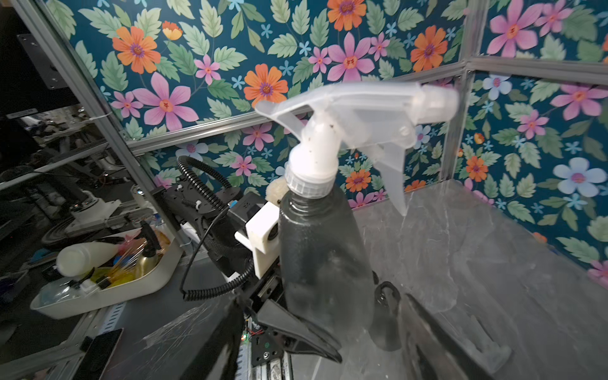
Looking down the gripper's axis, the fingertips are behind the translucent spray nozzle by 3.8 cm.
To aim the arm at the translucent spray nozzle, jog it 2.4 cm to the right and 7.1 cm up.
